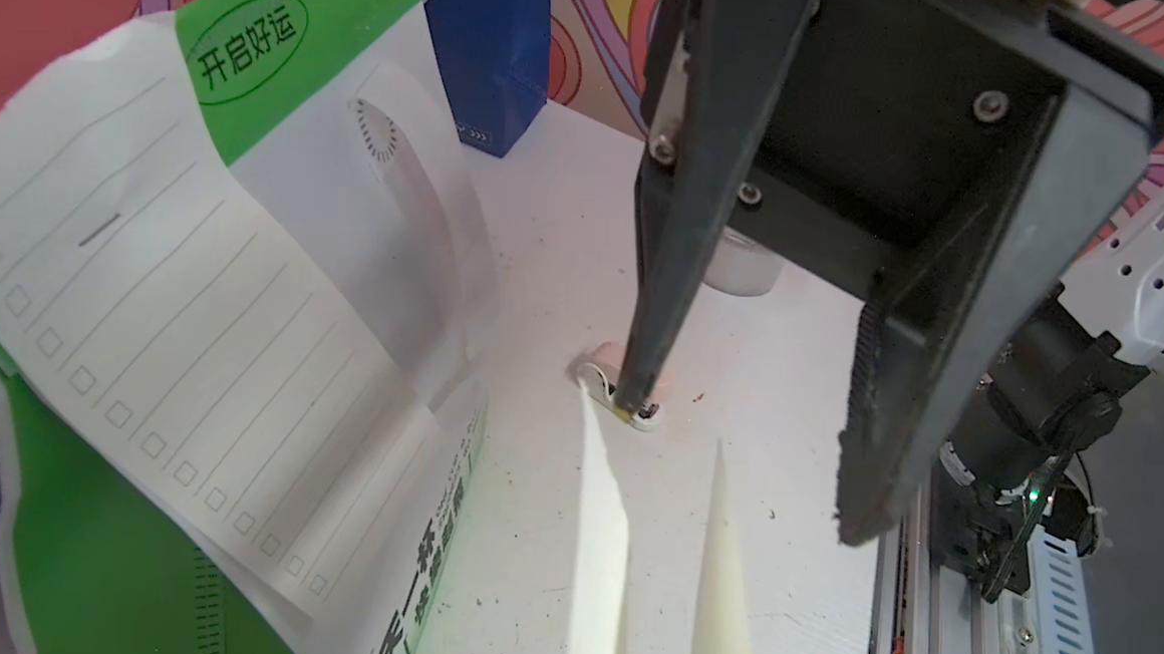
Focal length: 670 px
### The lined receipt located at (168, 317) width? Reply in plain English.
To fit around the lined receipt located at (168, 317), the fingers should spread 6.8 centimetres.

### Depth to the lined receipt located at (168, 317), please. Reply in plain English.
The camera sees the lined receipt located at (168, 317) at a depth of 15.4 centimetres.

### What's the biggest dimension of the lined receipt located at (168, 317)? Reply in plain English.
Physically, the lined receipt located at (168, 317) is about 13.7 centimetres in length.

